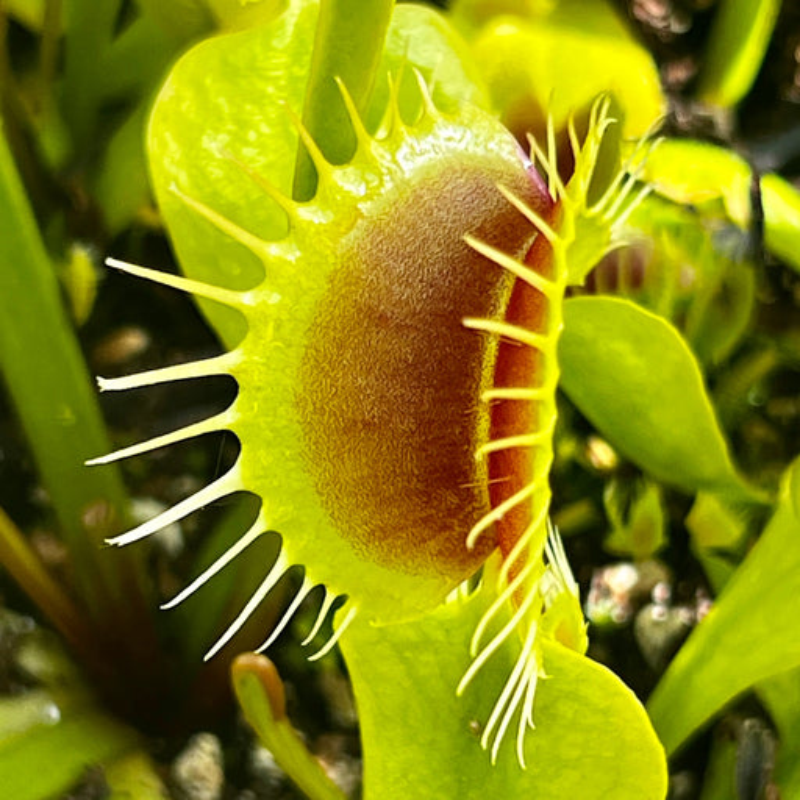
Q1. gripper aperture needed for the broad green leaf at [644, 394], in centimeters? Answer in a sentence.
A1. The real width of the broad green leaf at [644, 394] is roughly 0.7 cm.

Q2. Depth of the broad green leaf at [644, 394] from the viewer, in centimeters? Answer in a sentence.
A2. Measured from the camera, the broad green leaf at [644, 394] is 8.9 cm away.

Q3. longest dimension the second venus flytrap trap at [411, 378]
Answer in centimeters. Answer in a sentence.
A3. The estimate for the length of the second venus flytrap trap at [411, 378] is 2.6 cm.

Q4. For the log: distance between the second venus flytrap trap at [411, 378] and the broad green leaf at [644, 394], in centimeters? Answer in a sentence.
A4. The estimated distance from the broad green leaf at [644, 394] to the second venus flytrap trap at [411, 378] is 3.0 cm.

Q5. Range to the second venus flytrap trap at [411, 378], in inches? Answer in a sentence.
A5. Along the camera's viewing axis, the second venus flytrap trap at [411, 378] is 2.4 in out.

